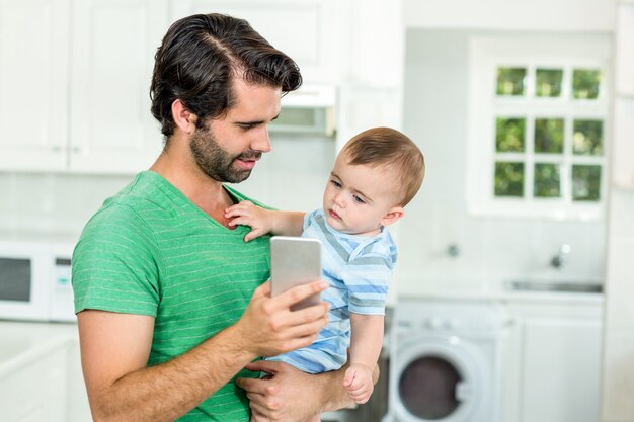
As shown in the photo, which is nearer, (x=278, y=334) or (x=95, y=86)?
(x=278, y=334)

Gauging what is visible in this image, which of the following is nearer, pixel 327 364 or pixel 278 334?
pixel 278 334

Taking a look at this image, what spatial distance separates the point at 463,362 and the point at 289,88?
3.44m

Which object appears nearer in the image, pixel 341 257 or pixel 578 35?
pixel 341 257

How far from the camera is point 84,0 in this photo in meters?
3.68

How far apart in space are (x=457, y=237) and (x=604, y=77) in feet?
4.43

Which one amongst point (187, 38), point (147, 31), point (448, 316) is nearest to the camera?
point (187, 38)

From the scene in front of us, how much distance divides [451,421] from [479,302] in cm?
69

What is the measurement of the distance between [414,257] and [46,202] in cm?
226

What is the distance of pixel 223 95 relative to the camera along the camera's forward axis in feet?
4.94

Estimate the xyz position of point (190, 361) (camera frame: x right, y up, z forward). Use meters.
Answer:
(-0.19, -0.23, 1.34)

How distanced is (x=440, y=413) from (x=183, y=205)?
3715mm

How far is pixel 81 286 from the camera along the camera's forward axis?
1375 mm

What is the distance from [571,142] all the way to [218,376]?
4.60m

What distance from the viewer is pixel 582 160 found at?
5.55m

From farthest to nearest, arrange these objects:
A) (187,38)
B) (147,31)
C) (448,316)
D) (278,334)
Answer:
(448,316) → (147,31) → (187,38) → (278,334)

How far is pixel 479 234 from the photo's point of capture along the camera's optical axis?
539 cm

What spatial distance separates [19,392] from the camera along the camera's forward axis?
114 inches

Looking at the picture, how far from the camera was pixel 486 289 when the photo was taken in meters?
4.96

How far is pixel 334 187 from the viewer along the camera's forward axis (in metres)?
1.69

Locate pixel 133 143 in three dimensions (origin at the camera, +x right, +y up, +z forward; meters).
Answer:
(-0.76, 0.28, 3.69)

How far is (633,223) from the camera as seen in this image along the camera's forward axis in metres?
4.11

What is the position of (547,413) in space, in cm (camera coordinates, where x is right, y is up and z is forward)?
(129, -113, 497)
